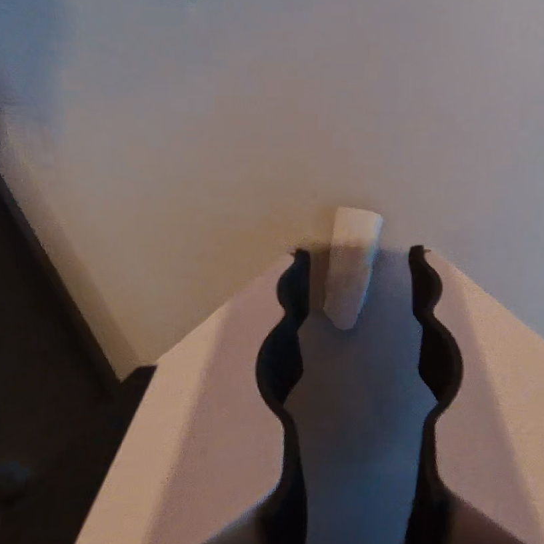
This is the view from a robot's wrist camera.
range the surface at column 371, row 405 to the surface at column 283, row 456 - 9 centimeters
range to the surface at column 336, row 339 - 16 centimeters
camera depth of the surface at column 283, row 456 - 8 centimeters
